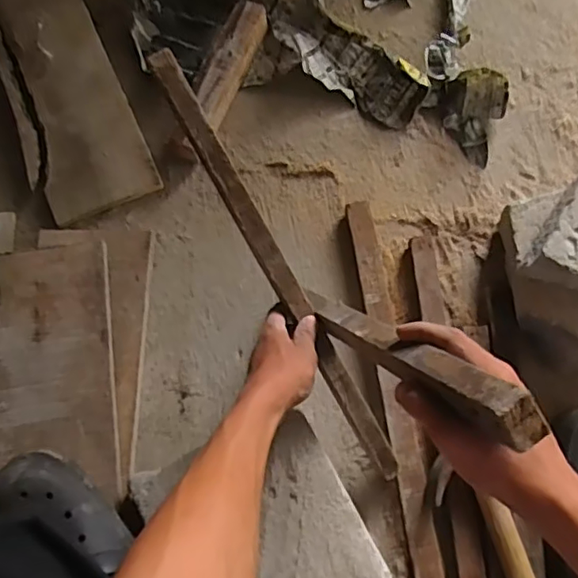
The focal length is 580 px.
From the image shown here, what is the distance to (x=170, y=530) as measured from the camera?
324mm

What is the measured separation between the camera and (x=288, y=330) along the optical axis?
0.587m

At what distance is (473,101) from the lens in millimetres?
795

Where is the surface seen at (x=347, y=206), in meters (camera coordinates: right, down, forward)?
(0.076, -0.108, 0.759)

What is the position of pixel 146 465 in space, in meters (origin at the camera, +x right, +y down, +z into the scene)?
(-0.168, 0.208, 0.689)

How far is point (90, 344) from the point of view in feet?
2.254

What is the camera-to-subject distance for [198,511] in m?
0.347

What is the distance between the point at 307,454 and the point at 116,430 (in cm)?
22.5

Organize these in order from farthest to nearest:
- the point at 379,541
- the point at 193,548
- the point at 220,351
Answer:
1. the point at 220,351
2. the point at 379,541
3. the point at 193,548

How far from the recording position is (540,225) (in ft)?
2.249

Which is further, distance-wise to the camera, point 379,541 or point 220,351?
point 220,351

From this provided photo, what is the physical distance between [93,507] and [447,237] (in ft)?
1.730

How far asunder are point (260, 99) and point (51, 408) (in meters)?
0.493

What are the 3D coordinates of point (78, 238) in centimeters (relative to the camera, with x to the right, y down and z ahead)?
(-26.9, -6.4, 74.8)

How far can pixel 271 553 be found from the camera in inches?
23.46

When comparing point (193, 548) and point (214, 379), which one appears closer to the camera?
point (193, 548)

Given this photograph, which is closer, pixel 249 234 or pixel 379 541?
pixel 249 234

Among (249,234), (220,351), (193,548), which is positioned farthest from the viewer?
(220,351)

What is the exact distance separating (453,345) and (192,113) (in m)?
0.328

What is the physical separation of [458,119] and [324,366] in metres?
0.417

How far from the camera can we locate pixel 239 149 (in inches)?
31.89

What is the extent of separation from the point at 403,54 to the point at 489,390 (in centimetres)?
65.6

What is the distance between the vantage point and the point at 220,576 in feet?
1.041
